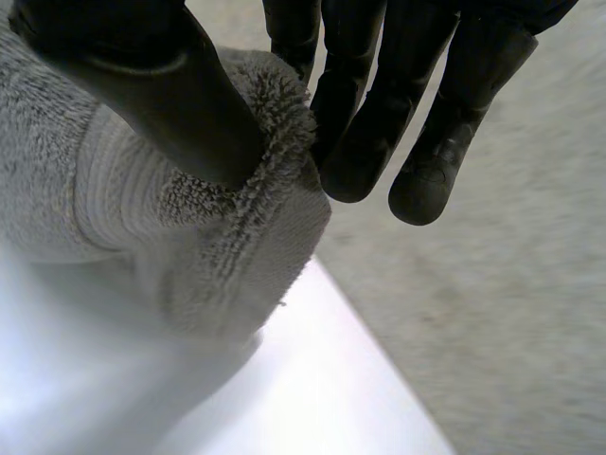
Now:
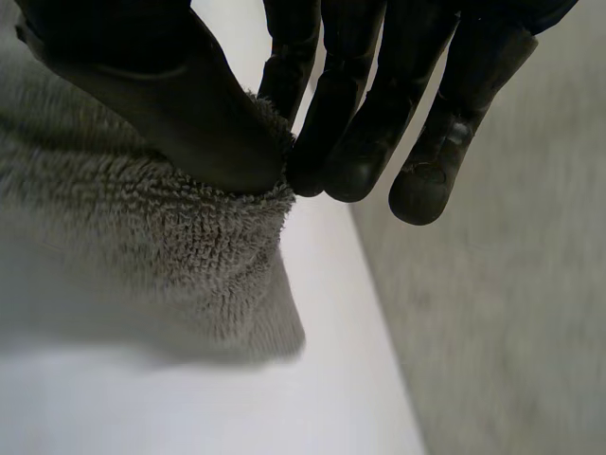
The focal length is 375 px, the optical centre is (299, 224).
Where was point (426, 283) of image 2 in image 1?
[349, 277]
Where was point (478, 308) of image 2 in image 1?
[393, 289]
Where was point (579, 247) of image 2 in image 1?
[457, 220]
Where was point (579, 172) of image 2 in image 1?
hidden
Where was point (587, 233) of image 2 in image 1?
[459, 206]
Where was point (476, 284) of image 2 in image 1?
[387, 269]
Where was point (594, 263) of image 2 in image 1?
[470, 231]
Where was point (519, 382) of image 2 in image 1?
[439, 345]
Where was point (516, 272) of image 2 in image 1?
[415, 251]
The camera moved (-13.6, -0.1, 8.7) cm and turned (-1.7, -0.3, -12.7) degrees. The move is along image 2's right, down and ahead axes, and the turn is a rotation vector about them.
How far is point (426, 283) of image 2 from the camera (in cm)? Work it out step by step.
Match in image 1: (349, 277)
Lens distortion: small
With the camera's turn undone = (349, 277) rotated by (1.7, 0.3, 12.7) degrees = (339, 276)
Disparity in x = 339 - 426 = -87 px
Pixels from centre = 339 - 299 = 40 px
Depth = (focal length × move right - pixels from centre × move ahead) / disparity = (375 × (-13.6) - 40 × 8.7) / (-87) = (-5100 - 348) / (-87) = -5448 / (-87) = 62.6 cm
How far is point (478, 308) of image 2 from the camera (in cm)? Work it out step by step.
Match in image 1: (393, 289)
Lens distortion: small
With the camera's turn undone = (393, 289) rotated by (1.7, 0.3, 12.7) degrees = (379, 297)
Disparity in x = 379 - 478 = -99 px
Pixels from centre = 379 - 299 = 80 px
Depth = (focal length × move right - pixels from centre × move ahead) / disparity = (375 × (-13.6) - 80 × 8.7) / (-99) = (-5100 - 696) / (-99) = -5796 / (-99) = 58.5 cm
